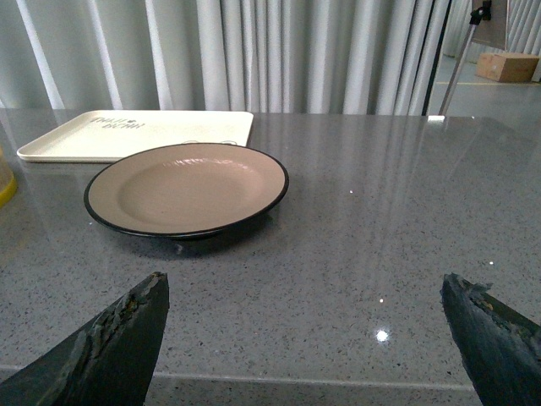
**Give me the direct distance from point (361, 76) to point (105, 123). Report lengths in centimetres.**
56.8 centimeters

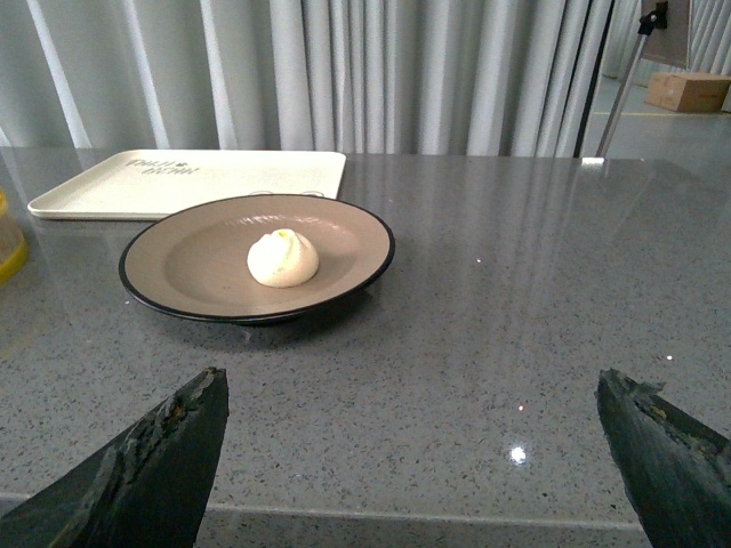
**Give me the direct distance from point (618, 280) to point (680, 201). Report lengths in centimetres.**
27.5 centimeters

